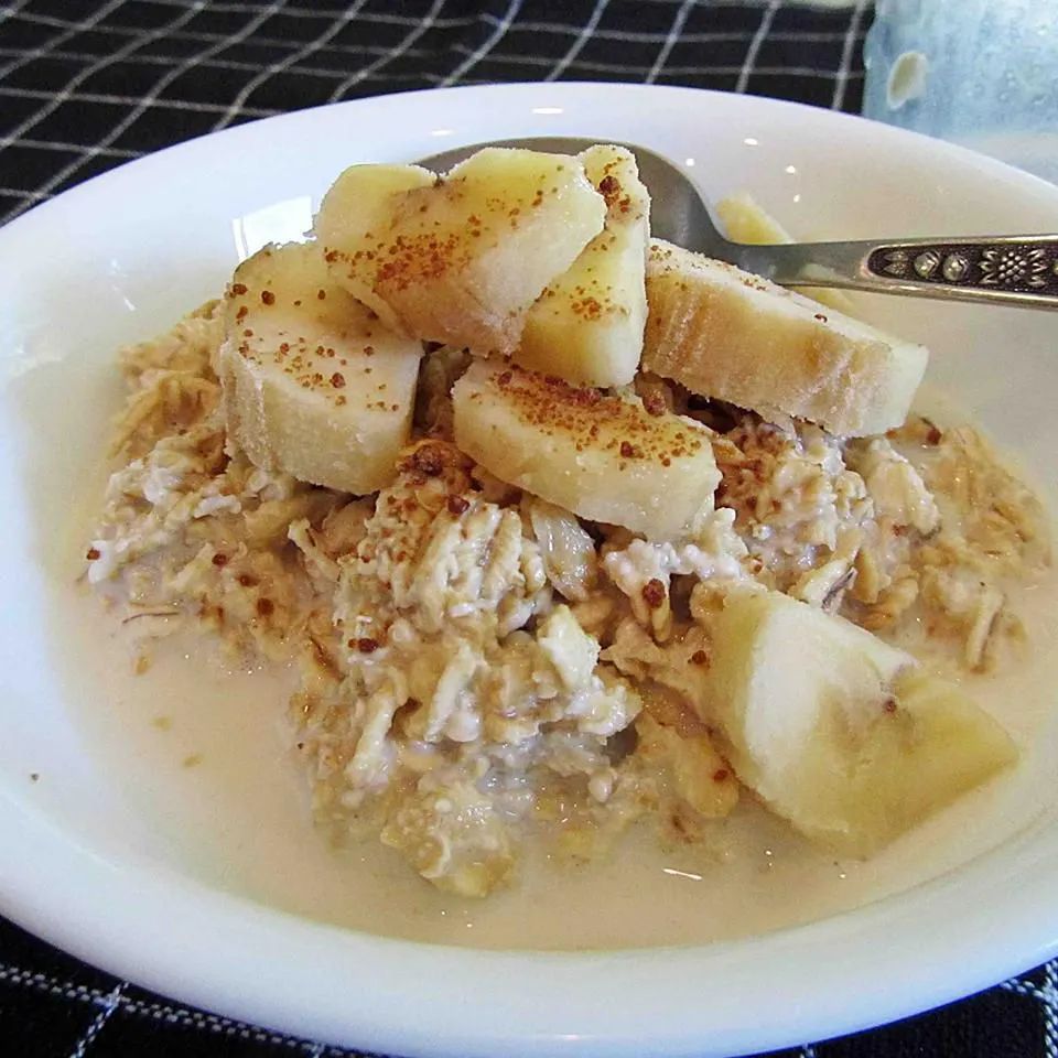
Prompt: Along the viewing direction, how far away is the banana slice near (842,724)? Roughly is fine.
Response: About 18 cm.

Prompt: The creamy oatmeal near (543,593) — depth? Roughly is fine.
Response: About 19 cm.

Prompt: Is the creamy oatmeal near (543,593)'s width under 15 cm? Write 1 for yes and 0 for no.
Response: 1

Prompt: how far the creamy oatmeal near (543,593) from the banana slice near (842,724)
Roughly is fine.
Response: About 4 cm.

